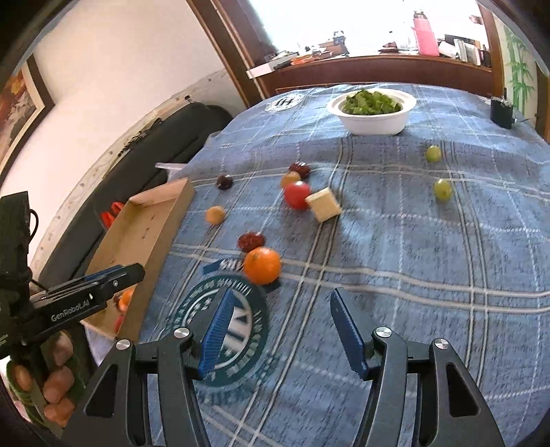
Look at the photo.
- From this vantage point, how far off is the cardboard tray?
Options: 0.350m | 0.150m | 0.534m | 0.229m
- 0.350m
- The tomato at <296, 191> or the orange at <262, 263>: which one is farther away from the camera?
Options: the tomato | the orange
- the tomato
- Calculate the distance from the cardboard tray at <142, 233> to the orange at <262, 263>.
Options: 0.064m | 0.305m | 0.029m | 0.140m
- 0.305m
